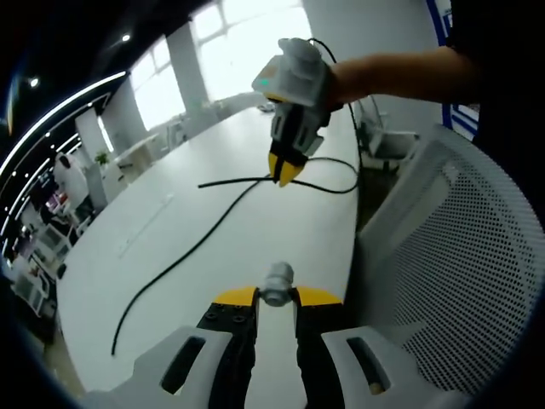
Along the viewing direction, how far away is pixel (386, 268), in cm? 20 centimeters.
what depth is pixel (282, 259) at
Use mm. 303 millimeters.
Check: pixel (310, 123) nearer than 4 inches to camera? No.
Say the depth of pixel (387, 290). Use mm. 181 millimeters.
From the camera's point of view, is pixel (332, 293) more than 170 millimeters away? Yes.
